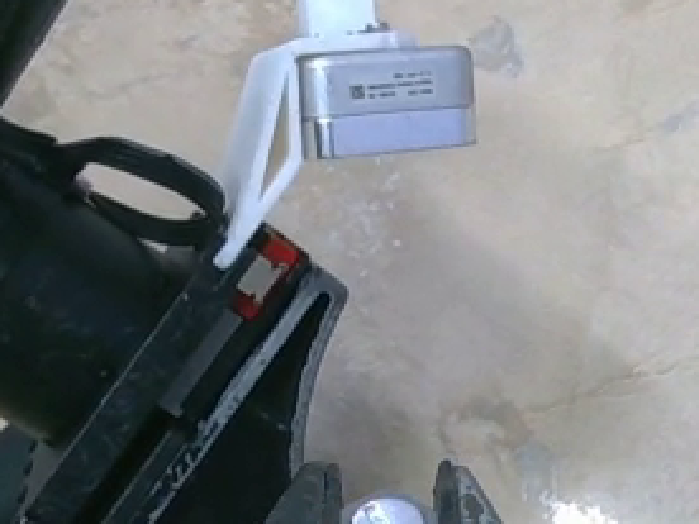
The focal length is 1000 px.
distance from camera to pixel (317,429)?
A: 335 millimetres
B: 173 millimetres
C: 648 millimetres
Answer: A
How far is pixel (474,180) from me, looking through this camera?
A: 1407 millimetres
B: 716 millimetres
C: 365 millimetres
D: 186 millimetres
Answer: C
How far into the scene is pixel (59,337), counting from the camera?
A: 124 millimetres
B: 227 millimetres
Answer: B
